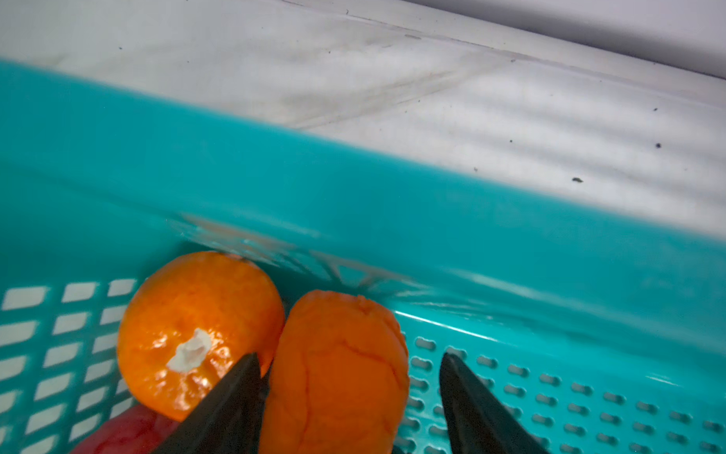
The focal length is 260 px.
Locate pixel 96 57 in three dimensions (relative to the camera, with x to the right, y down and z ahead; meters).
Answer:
(-0.145, -0.086, 0.135)

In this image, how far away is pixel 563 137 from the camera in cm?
14.1

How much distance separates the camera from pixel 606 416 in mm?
134

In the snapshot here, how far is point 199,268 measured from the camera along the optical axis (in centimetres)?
10.0

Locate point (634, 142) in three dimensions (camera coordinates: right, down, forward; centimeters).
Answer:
(14.0, -4.1, 14.1)

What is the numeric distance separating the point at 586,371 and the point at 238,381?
0.156 metres

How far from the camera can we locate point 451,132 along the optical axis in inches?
5.49

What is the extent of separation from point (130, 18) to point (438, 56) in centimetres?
16.9

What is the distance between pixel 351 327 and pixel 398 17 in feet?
0.499

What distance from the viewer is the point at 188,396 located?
92mm

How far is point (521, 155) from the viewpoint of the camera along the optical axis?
14.0cm

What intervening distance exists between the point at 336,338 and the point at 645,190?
0.170 metres

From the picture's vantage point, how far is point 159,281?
9.7cm

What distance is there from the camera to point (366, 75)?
0.140 meters

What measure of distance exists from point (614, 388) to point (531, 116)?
0.131m

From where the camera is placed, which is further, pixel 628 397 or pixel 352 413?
pixel 628 397

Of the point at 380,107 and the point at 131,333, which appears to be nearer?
the point at 131,333

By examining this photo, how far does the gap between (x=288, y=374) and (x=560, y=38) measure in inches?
8.29

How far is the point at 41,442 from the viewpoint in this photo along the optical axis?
91 mm

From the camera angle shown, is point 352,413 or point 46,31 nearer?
point 352,413

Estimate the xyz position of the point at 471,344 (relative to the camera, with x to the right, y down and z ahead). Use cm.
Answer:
(5.3, 5.4, 13.4)
